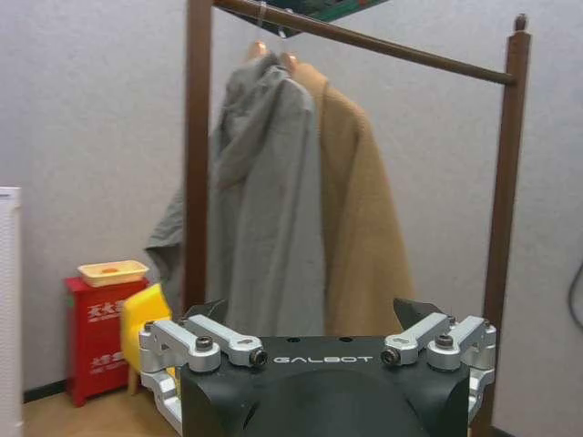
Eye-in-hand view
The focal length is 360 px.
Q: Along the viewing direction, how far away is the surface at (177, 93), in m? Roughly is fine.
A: 2.1 m.
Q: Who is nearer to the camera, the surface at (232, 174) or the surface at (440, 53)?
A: The surface at (232, 174) is closer.
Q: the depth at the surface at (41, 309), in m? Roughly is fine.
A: About 1.7 m.
